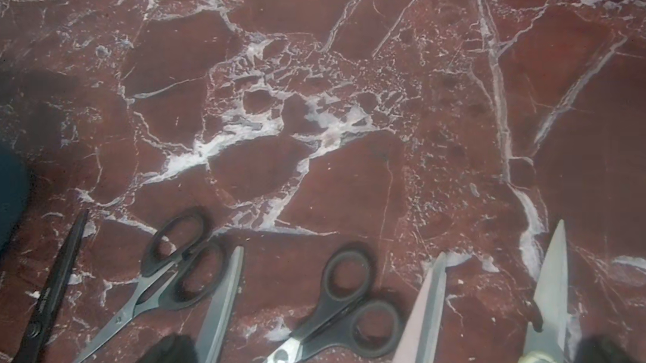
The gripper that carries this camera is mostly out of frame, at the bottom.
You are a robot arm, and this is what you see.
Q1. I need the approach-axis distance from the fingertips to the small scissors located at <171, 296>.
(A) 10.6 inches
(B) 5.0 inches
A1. B

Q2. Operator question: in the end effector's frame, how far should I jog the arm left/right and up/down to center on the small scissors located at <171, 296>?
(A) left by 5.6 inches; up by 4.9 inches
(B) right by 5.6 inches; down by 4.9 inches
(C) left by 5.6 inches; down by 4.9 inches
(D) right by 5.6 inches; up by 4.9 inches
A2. C

